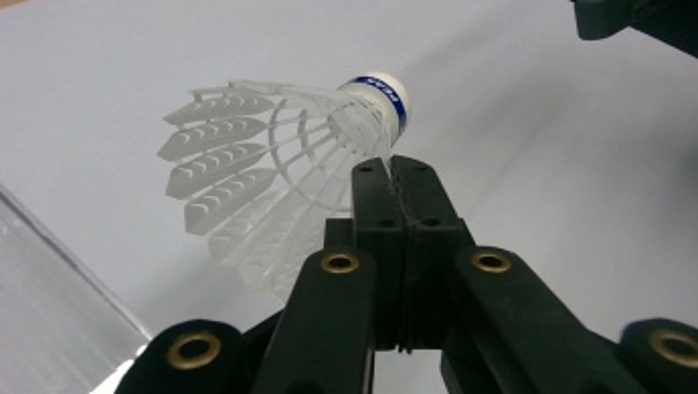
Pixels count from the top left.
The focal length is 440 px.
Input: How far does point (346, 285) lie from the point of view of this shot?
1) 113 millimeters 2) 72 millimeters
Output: 2
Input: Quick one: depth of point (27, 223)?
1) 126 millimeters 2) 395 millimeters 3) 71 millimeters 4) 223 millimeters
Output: 4
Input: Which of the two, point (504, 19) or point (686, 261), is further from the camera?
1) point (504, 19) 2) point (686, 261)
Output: 1
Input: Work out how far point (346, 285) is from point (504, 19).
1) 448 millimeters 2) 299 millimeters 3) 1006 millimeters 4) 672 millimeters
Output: 1
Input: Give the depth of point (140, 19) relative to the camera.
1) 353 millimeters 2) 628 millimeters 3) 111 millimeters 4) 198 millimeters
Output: 1
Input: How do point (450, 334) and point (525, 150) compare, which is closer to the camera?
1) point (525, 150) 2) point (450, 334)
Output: 2
